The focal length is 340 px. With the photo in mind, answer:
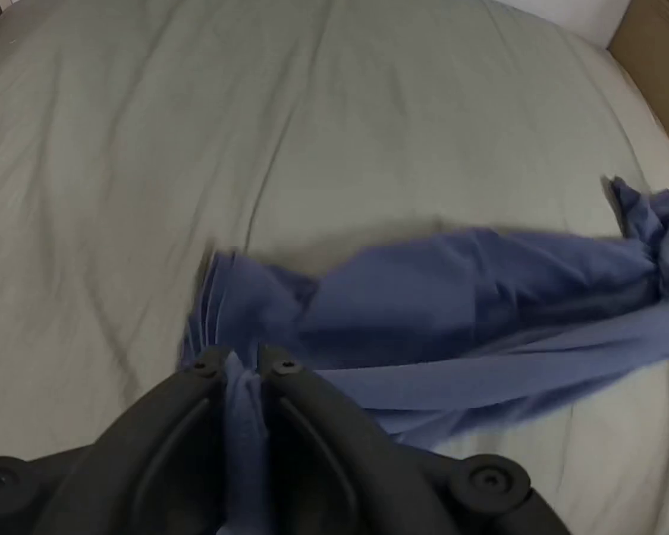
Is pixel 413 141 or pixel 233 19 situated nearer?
pixel 413 141

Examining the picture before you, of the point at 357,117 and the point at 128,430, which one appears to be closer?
the point at 128,430

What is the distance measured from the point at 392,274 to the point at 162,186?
165mm

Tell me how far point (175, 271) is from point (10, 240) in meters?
0.141

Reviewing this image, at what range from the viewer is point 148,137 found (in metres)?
0.226

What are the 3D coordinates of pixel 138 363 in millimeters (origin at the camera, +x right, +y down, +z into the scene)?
(-106, 59, 165)

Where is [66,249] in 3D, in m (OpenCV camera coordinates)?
(-0.177, -0.006, 0.178)

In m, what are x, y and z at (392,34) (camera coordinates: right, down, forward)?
(0.089, -0.277, 0.351)

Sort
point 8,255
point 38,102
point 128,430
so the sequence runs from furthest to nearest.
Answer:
point 38,102 > point 8,255 > point 128,430

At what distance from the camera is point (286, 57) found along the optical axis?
0.964 ft

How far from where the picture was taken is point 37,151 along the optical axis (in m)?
0.199

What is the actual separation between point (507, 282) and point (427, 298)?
64mm

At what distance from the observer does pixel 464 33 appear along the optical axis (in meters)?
0.393

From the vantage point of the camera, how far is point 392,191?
0.245 meters

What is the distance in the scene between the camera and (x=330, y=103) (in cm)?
27.4

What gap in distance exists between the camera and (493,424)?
0.188 m

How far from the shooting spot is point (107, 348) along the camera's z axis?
16.3cm

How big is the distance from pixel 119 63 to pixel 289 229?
0.271m

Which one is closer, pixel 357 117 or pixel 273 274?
pixel 273 274

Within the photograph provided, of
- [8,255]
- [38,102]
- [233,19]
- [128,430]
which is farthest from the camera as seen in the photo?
[233,19]

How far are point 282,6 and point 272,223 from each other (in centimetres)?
33.0

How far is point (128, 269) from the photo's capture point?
184 millimetres

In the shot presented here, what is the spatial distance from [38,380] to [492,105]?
1.510ft
